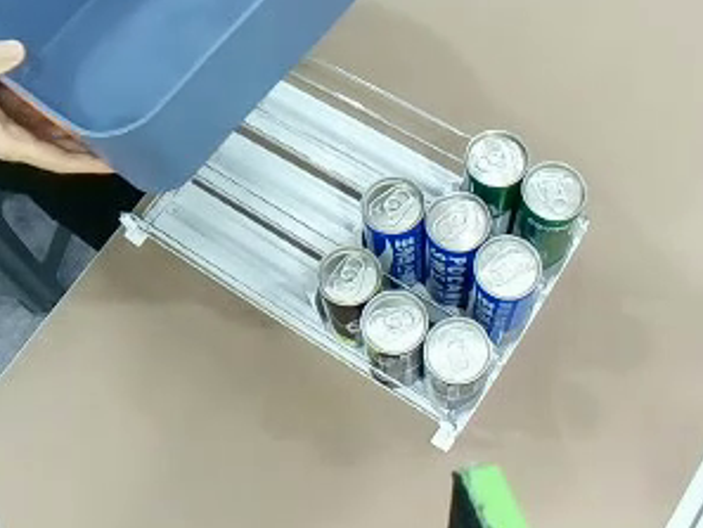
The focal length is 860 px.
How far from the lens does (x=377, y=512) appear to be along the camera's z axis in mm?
721

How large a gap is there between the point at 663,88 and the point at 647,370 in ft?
0.992

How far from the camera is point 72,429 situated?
2.510ft

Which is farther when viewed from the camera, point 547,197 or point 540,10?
point 540,10

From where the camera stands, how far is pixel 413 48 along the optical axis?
88.9 centimetres

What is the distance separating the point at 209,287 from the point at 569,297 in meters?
0.341

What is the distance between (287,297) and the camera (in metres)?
0.793

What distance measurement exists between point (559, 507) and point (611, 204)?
29.3 cm

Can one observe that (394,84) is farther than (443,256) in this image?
Yes

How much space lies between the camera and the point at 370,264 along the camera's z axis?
0.674m

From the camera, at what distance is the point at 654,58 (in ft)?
2.834

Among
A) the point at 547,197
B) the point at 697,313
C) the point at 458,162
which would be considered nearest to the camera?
the point at 547,197

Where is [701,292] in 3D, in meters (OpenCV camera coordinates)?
(0.336, 0.030, 0.769)

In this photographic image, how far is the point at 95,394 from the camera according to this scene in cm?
77.6

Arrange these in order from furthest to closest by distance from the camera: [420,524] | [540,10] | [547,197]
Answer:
[540,10]
[420,524]
[547,197]

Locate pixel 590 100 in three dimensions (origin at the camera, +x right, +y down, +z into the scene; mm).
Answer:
(251, -165, 851)

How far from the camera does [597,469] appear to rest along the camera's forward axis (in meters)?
0.719

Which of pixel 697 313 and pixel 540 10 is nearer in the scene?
pixel 697 313

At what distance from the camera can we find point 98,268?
0.823 meters

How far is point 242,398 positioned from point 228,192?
210mm

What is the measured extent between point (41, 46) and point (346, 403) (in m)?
0.404

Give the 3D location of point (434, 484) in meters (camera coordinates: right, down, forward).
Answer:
(0.075, 0.192, 0.727)

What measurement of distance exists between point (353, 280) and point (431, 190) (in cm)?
19.0
